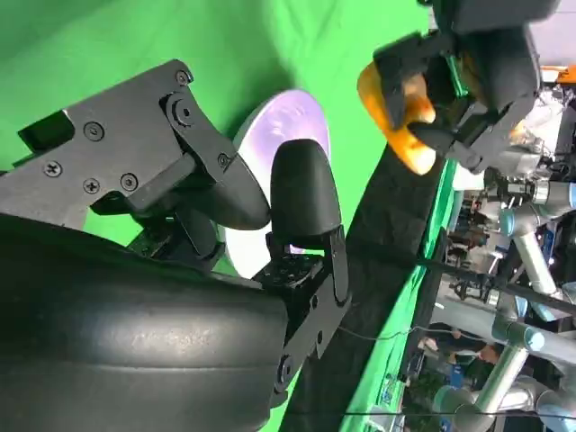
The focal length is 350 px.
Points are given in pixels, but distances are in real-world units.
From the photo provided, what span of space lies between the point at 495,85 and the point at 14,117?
0.242 meters

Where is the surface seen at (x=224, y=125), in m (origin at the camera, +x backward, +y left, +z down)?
(-0.251, 0.045, -0.063)

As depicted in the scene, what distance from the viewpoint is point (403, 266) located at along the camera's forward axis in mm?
924

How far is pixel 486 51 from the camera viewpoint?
0.194 meters

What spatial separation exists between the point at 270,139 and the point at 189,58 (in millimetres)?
110

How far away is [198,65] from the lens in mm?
219

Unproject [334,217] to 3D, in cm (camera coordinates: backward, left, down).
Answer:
(-11.4, -1.5, 0.1)

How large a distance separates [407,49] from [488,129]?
0.236 ft

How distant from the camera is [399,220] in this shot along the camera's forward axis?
0.979 m

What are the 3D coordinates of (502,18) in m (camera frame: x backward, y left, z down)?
(-0.167, -0.103, -0.094)

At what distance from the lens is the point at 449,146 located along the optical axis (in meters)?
0.231

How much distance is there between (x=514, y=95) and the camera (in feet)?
0.657

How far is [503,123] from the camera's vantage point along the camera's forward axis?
0.217 meters

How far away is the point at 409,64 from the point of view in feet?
0.745

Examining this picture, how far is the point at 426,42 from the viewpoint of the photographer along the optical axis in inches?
8.67
